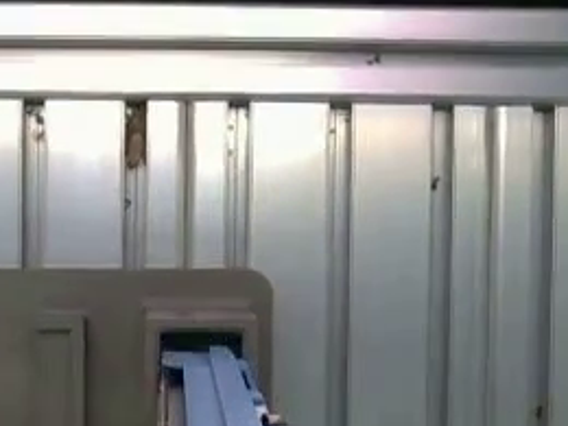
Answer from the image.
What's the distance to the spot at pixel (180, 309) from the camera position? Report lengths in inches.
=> 12.7
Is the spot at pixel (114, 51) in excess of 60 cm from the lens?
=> nope
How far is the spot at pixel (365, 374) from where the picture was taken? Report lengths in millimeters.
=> 346
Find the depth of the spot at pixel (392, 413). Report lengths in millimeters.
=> 347
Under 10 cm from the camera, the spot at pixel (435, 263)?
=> nope
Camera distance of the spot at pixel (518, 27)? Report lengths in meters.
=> 0.351
